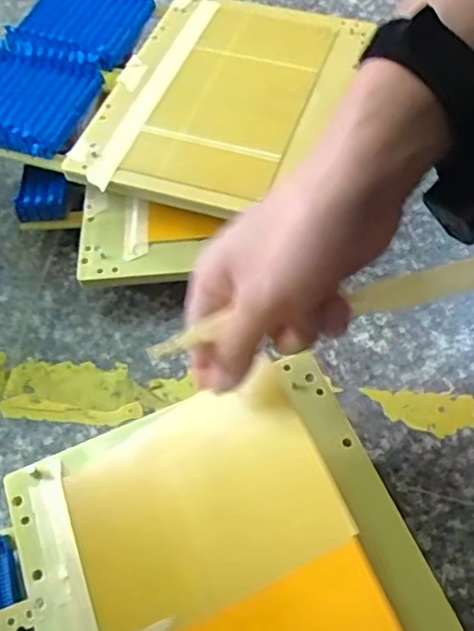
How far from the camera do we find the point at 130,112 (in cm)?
50.8

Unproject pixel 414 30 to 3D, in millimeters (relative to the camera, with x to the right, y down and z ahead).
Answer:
(73, -116, 241)

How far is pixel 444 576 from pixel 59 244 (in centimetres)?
41.5

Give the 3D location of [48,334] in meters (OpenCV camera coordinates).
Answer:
(-0.156, 0.016, 0.509)

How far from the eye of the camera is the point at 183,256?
1.598 feet

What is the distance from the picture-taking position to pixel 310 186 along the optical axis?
25.0cm

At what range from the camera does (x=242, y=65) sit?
0.531m

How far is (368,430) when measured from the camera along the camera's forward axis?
44.5 cm

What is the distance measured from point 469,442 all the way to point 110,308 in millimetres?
307

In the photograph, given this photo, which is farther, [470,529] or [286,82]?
[286,82]

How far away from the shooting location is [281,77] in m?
0.519

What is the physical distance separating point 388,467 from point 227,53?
377 millimetres

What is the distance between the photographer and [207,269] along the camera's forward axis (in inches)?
11.19

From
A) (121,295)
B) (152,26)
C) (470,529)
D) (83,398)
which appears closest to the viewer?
(470,529)

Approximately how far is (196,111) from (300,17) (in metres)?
0.154

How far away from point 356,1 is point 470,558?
625 millimetres

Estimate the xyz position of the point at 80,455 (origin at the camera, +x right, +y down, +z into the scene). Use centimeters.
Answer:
(-9.1, 8.1, 35.7)

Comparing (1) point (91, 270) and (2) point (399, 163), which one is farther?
(1) point (91, 270)

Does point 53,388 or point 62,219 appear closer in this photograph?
point 53,388

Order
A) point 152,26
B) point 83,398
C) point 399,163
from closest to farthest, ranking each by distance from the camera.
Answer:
1. point 399,163
2. point 83,398
3. point 152,26

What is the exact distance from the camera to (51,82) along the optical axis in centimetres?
53.3

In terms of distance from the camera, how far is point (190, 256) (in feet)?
1.595

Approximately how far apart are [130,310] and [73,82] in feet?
0.685
